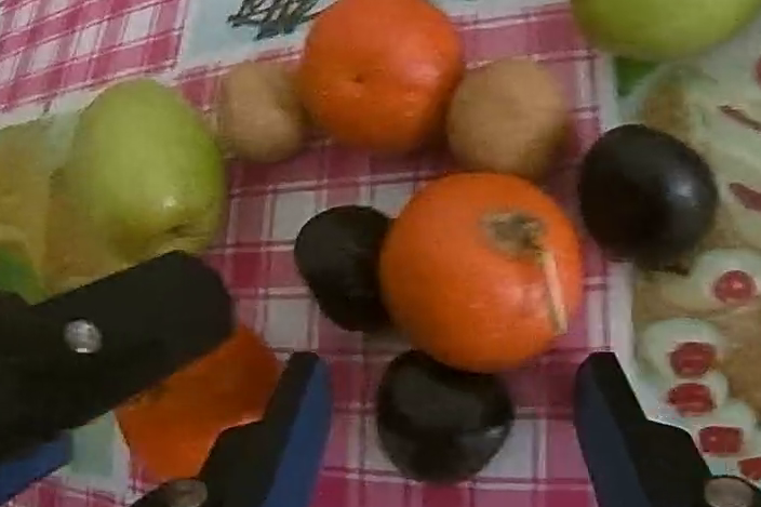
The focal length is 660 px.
Question: With image x growing to the right, if the target is the small dark fruit at pixel (651, 196) and the gripper is at the dark round plum at pixel (338, 244), is the error (target x minus gripper x) negative or positive?
Answer: positive

Question: If x increases rightward in the image, is the image x of the small dark fruit at pixel (651, 196) minus the image x of the dark round plum at pixel (338, 244) negative or positive?
Answer: positive

